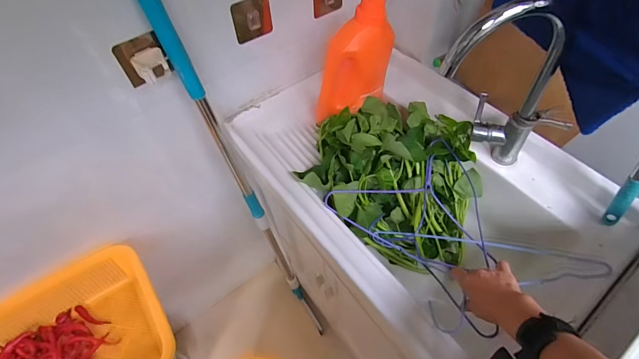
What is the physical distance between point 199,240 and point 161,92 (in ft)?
1.587

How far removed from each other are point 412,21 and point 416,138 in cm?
30.2

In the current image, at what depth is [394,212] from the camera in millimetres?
749

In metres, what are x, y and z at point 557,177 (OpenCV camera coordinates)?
(0.471, -0.004, 0.675)

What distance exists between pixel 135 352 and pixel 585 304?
2.737 ft

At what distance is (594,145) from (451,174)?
30.6 centimetres

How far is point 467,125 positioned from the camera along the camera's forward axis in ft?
2.235

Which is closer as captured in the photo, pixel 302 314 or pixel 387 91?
pixel 387 91

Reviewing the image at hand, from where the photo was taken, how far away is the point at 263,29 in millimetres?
675

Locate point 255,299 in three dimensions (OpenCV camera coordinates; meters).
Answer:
(-0.238, 0.451, 1.323)

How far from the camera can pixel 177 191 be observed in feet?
2.879

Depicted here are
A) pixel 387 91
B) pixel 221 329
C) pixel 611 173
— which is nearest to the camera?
pixel 611 173

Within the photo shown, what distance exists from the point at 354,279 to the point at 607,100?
0.440 metres

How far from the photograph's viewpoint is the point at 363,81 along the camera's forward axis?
72.4 centimetres

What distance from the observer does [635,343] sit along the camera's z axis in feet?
1.248

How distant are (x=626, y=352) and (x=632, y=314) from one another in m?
0.076

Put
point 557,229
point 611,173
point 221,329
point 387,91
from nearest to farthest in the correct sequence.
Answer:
point 557,229 → point 611,173 → point 387,91 → point 221,329

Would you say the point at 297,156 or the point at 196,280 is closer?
the point at 297,156

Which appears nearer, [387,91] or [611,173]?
[611,173]

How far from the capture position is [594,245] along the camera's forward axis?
0.602 meters

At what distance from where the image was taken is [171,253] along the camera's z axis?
3.274 feet

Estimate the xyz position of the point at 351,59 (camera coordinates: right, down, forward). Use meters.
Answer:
(0.064, -0.240, 0.686)

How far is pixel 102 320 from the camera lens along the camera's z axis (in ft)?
2.574
